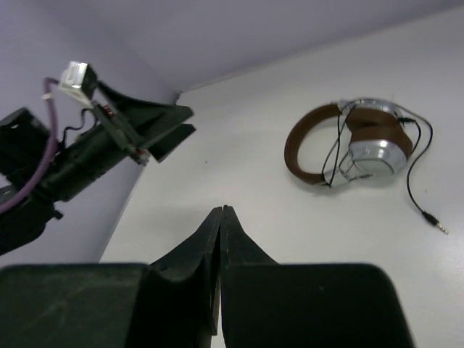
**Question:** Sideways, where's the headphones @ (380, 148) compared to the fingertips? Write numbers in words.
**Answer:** right one hundred ninety-six millimetres

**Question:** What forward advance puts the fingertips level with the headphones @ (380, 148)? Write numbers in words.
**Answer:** one hundred eighty millimetres

